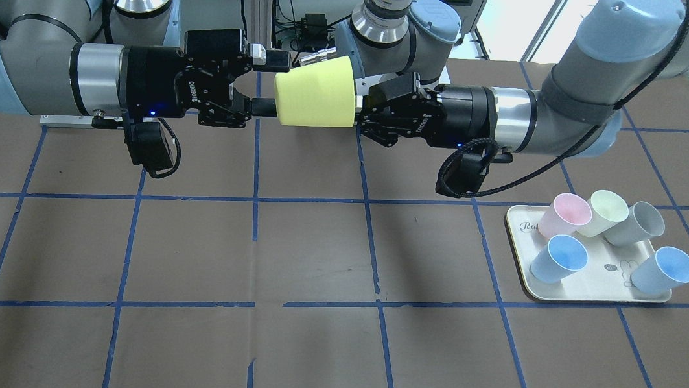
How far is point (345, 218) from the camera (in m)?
0.955
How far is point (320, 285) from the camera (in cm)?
87.4
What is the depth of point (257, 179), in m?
0.992
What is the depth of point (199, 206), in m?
0.954
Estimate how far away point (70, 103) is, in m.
0.474
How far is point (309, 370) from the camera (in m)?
0.799
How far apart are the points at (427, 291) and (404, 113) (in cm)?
45.3
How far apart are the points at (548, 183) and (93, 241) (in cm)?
100.2
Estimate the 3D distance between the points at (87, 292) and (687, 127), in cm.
147.1
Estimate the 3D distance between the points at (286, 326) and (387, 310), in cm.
19.5
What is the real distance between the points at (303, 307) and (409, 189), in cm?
36.6
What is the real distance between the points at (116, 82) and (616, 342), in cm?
94.8
